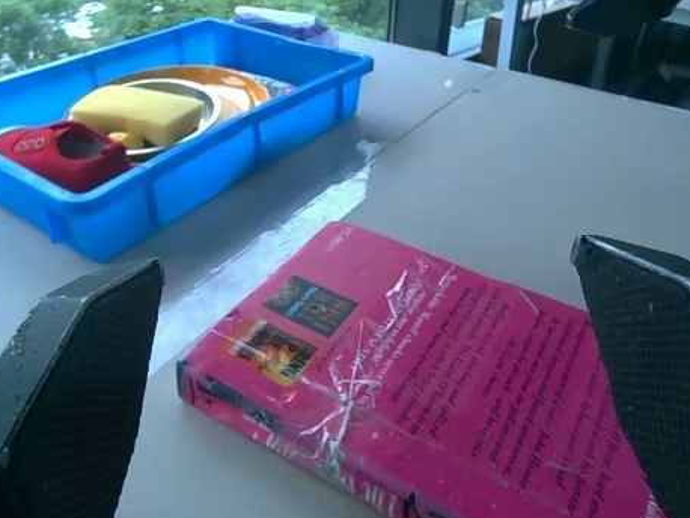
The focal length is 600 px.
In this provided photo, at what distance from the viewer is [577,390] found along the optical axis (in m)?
0.27

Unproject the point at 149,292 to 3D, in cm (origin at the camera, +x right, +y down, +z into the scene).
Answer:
(-3.1, 0.5, 9.4)

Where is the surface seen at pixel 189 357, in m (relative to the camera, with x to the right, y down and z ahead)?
(-0.072, 0.046, 0.274)

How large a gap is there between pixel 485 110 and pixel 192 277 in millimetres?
381

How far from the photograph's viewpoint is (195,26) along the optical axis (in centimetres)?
62.1

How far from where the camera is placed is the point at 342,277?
332 millimetres

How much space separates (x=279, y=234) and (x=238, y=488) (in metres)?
0.20

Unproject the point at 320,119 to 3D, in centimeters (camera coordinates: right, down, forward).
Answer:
(-2.3, -12.6, 53.1)

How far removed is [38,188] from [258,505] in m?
0.23

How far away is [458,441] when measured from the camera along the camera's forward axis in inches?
9.66

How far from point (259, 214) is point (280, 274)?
116 mm

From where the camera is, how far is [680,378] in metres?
0.08

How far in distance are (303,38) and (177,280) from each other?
0.40 meters

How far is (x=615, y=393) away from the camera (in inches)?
3.68

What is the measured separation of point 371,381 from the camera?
0.886ft

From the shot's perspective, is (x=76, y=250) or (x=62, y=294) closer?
(x=62, y=294)

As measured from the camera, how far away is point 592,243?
99 mm

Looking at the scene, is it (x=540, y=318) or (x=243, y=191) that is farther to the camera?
(x=243, y=191)

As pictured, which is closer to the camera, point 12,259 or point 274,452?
point 274,452

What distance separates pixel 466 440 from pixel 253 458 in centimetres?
8.9

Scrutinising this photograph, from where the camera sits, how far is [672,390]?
78mm

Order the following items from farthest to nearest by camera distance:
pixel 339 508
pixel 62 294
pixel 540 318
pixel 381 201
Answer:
1. pixel 381 201
2. pixel 540 318
3. pixel 339 508
4. pixel 62 294

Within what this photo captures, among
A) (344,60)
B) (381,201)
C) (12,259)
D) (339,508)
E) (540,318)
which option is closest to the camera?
(339,508)
